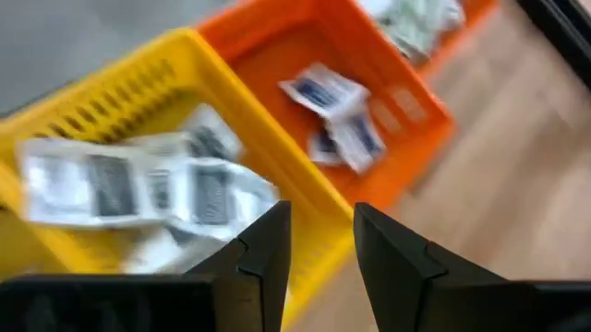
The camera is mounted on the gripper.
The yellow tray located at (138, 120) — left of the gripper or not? yes
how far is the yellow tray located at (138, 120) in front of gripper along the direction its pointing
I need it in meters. ~0.085 m
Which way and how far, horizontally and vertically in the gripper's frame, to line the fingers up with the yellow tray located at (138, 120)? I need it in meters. 0.108 m to the left, 0.021 m up
